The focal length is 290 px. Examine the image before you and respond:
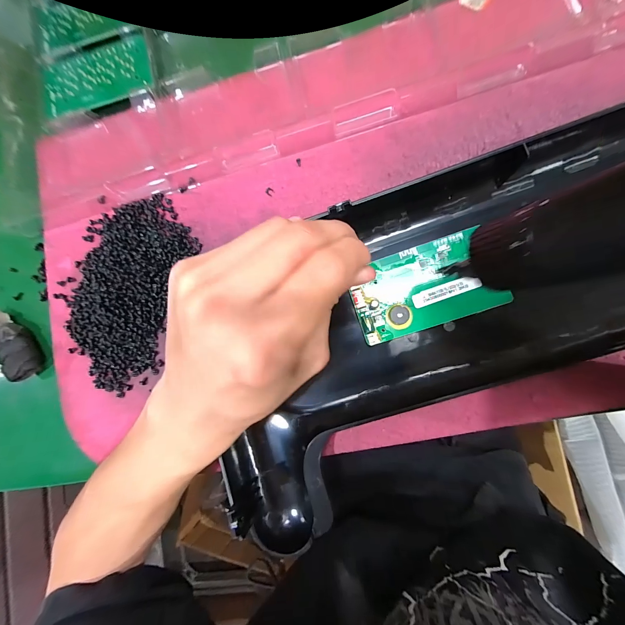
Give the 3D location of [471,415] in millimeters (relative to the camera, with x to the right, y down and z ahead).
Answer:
(115, 74, 209)

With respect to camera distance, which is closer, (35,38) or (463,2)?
(463,2)

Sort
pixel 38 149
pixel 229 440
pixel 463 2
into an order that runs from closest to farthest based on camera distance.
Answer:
pixel 229 440, pixel 463 2, pixel 38 149

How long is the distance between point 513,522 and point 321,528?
0.24 m

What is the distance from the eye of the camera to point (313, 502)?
0.653 feet

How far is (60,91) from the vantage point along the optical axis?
0.26 m

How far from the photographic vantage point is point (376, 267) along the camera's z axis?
8.61 inches

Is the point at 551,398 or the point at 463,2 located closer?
the point at 551,398

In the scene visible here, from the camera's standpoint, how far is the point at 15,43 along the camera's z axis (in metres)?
0.28

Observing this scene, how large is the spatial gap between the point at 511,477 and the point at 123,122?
582mm

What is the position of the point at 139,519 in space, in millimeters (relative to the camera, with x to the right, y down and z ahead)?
(-109, 130, 181)

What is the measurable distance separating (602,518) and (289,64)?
776 mm

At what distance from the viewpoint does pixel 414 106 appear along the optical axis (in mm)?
233

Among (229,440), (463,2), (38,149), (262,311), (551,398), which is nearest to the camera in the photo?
(262,311)

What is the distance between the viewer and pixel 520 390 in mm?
204

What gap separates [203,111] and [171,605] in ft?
1.31

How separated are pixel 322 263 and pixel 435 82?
0.752 ft

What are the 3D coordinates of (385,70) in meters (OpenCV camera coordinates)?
(0.062, -0.203, 0.242)

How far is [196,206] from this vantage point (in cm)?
25.1

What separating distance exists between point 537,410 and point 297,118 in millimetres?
293

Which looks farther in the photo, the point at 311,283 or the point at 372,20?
the point at 372,20

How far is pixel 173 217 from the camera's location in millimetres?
251

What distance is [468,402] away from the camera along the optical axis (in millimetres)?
209
